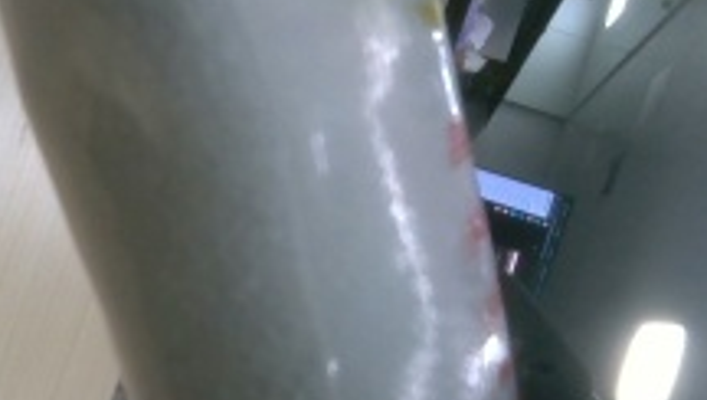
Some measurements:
Question: I need to know: is the bag near (x=306, y=283) over 0.073 m from the camera? (yes/no)
Answer: no

Question: Report the point-to-point distance between the bag near (x=306, y=283) and the spot at (x=548, y=109).
Answer: 4.46 m

Question: the depth at the spot at (x=34, y=345)?
Answer: 0.43 m

Question: What's the distance from my viewpoint to the spot at (x=508, y=11)?
Answer: 2.66 m

Question: Please tell me the depth of the spot at (x=587, y=263) as seen from the camera.
Answer: 4.24 m

Question: From where this photo was taken, how far away is the spot at (x=548, y=109)?
Answer: 4.34 m

Question: What is the depth value of the spot at (x=495, y=152)?
Answer: 4.25 m

